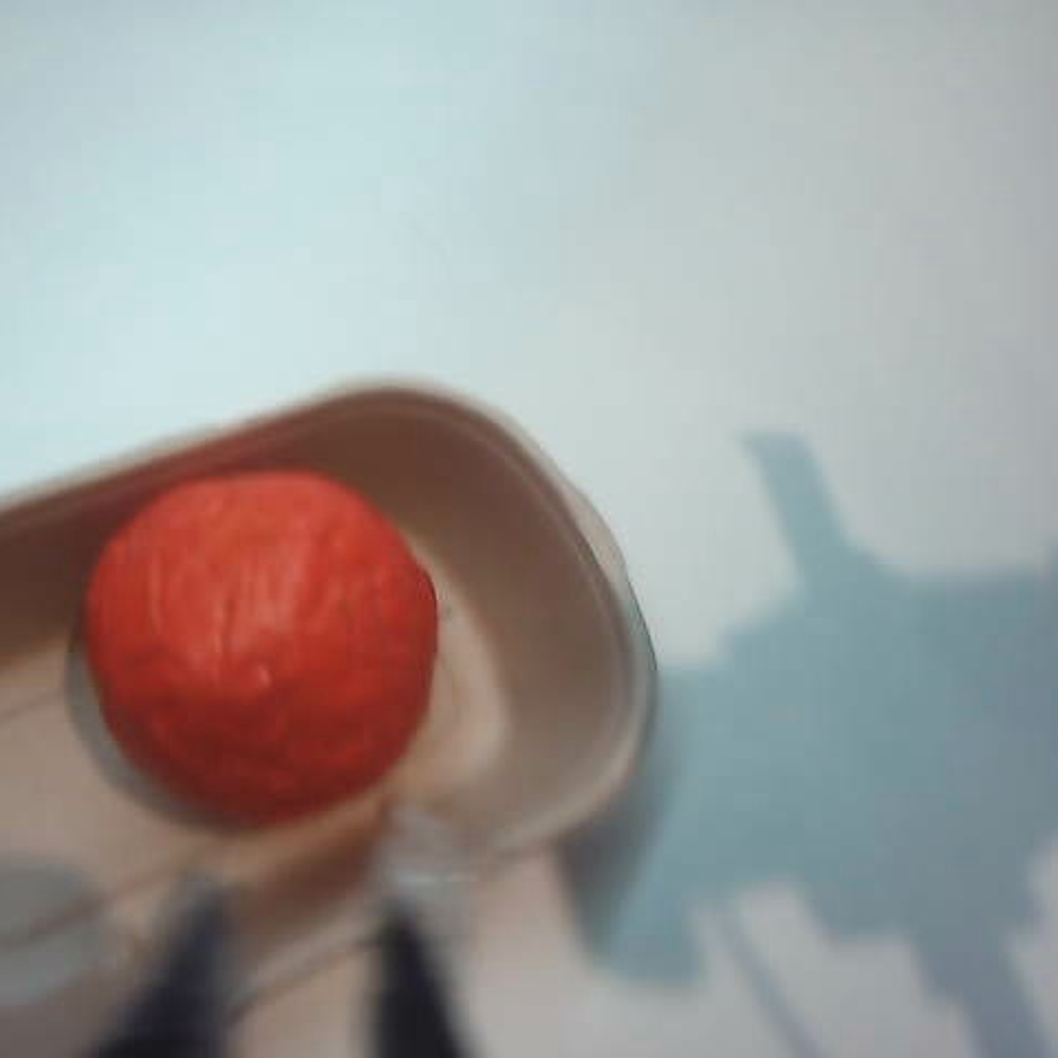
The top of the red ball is 7.4 cm above the table.
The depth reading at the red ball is 16.7 cm.
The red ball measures 6.2 cm across.
